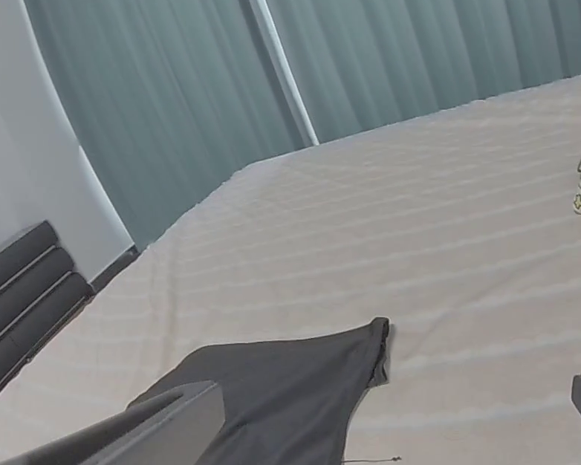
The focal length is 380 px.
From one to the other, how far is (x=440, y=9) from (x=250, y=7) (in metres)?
0.905

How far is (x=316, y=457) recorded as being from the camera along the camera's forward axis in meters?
0.353

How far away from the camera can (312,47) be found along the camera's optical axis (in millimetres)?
1711

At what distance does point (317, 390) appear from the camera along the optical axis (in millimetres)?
426

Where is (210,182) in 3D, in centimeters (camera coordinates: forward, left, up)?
(233.3, 48.3, 29.2)

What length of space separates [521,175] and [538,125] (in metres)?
0.301

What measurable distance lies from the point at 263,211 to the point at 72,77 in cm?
197.2

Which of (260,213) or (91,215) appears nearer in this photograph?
(260,213)

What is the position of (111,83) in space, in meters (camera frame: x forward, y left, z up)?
(2.189, 1.111, 0.855)

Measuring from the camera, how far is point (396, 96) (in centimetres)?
169.9

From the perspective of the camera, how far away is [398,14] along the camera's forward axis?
1.504m

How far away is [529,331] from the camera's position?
369 mm

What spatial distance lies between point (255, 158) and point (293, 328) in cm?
166.6

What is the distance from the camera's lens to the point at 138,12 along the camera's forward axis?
190.8 cm

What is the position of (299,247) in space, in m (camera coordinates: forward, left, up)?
(0.806, -0.017, -0.032)

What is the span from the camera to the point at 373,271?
61.6 centimetres

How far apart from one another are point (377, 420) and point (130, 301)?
717 mm

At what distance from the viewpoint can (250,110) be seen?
1995 millimetres

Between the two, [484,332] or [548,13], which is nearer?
[484,332]

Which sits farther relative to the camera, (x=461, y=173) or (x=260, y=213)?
(x=260, y=213)

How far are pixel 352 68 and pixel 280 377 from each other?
5.188ft

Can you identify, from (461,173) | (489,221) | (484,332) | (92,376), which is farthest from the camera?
(461,173)

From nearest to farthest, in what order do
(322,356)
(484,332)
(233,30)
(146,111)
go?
(484,332)
(322,356)
(233,30)
(146,111)
